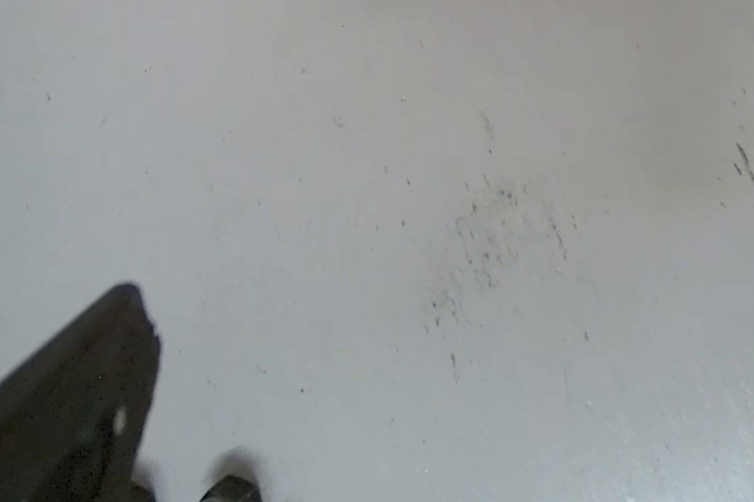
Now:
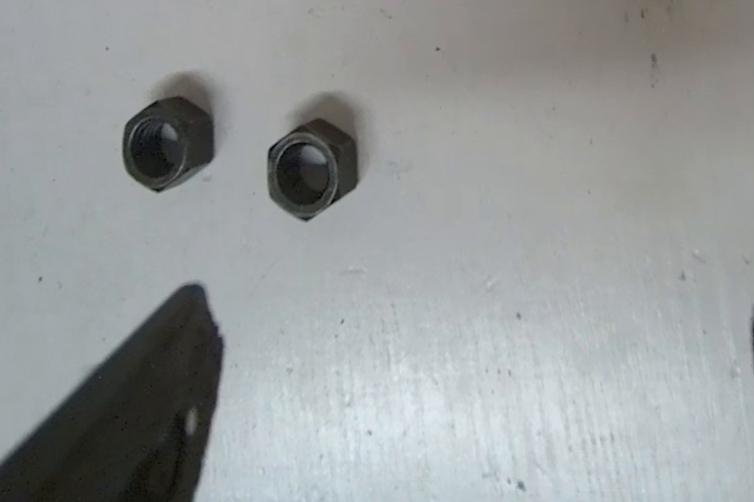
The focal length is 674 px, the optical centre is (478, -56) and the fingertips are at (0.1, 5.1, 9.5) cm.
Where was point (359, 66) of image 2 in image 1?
[250, 420]
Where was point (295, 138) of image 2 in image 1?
out of view
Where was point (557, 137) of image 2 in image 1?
[399, 445]
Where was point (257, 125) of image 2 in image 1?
[185, 492]
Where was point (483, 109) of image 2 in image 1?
[343, 434]
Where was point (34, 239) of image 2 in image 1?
out of view
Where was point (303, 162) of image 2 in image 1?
out of view
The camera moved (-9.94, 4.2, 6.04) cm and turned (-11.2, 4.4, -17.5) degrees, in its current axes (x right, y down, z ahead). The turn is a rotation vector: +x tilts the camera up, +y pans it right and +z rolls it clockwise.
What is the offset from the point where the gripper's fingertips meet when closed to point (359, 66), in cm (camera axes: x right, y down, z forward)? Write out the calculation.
Match in image 1: (250, 420)
Lens distortion: small
Corrected for the turn = (250, 420) rotated by (11.2, -4.4, 17.5) degrees = (110, 170)
Parallax in x = 110 - 359 = -249 px
Pixels from centre = 110 - 478 = -368 px
Depth = (focal length * move right - pixels from centre * move ahead) / parallax = (674 * (-9.94) - (-368) * 6.04) / (-249) = (-6699.56 - (-2222.72)) / (-249) = -4476.84 / (-249) = 18.0 cm
Right of the camera: about -3.2 cm
Down from the camera: about 3.0 cm
Offset = (right, down, depth) - fingertips = (-3.2, 3.0, 18.0) - (0.1, 5.1, 9.5) = (-3.3, -2.1, 8.5) cm
Between the fingers? no
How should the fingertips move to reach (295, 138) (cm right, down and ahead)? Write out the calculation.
Match in image 1: out of view, so can't triangulate
Estimated depth: about 17.5 cm
Right of the camera: about -4.8 cm
Down from the camera: about 4.7 cm
Offset = (right, down, depth) - fingertips = (-4.8, 4.7, 17.5) - (0.1, 5.1, 9.5) = (-4.9, -0.4, 8.0) cm
Between the fingers? no
